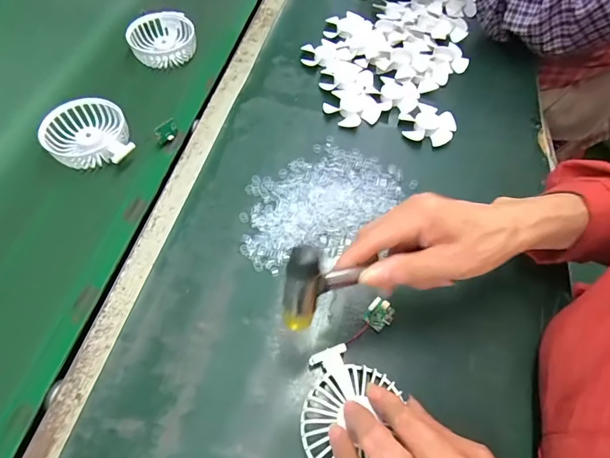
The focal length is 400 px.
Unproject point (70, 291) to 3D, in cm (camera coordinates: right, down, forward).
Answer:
(-43.3, 11.5, 77.4)

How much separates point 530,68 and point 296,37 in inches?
14.81

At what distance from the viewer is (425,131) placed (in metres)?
0.488

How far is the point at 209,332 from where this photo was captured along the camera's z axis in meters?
0.371

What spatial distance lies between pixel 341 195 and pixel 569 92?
1.607 ft

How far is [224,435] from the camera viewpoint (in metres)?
0.327

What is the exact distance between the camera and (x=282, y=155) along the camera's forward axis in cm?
48.1

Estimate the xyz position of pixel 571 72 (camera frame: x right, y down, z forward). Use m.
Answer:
(0.429, -0.252, 0.614)

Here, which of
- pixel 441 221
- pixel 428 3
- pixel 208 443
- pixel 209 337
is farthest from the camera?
pixel 428 3

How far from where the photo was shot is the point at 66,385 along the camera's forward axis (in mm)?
351

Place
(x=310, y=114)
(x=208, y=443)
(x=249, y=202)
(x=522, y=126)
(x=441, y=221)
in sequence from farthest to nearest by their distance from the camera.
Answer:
(x=522, y=126) > (x=310, y=114) > (x=249, y=202) > (x=208, y=443) > (x=441, y=221)

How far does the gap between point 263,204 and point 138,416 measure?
0.223m

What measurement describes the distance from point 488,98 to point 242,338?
1.548 feet

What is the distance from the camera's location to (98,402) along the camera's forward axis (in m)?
0.340

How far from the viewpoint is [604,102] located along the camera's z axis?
64.9 cm

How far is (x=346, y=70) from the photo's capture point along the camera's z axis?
54.4 cm

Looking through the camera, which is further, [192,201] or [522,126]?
[522,126]

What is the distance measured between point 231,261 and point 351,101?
0.259 m

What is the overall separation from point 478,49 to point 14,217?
32.86 inches

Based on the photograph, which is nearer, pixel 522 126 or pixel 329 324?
pixel 329 324

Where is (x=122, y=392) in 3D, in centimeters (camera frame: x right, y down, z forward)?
(-15.0, 13.4, 34.3)

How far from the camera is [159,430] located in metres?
0.329

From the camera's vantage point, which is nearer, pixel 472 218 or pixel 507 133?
pixel 472 218
